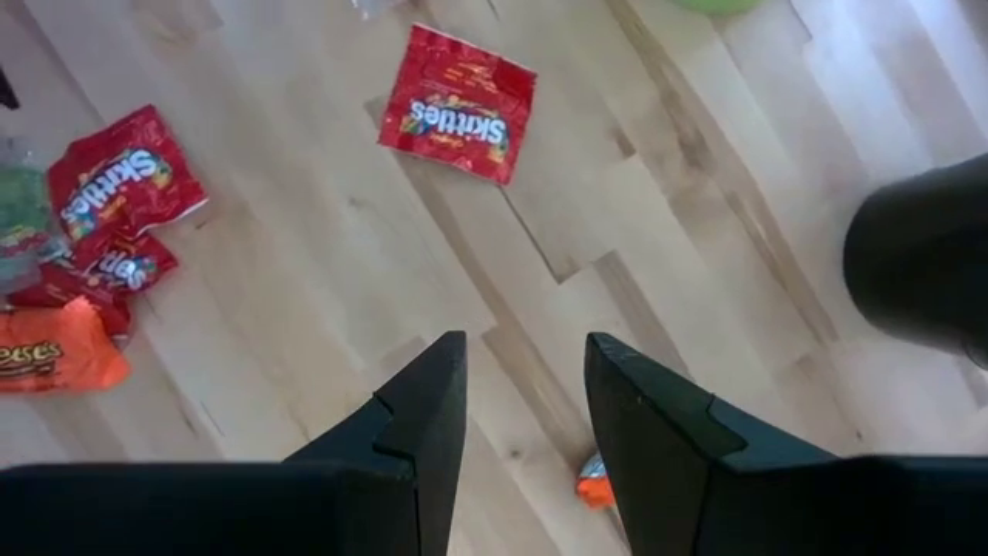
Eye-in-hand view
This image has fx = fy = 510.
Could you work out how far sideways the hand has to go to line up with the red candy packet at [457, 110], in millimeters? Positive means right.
-31

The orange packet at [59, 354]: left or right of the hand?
left

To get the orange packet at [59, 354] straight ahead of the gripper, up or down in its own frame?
down

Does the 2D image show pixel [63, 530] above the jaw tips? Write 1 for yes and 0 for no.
0

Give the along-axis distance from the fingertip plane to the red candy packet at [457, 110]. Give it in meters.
0.218

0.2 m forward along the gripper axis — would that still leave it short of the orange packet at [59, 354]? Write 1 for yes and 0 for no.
0

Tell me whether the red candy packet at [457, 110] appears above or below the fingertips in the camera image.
above

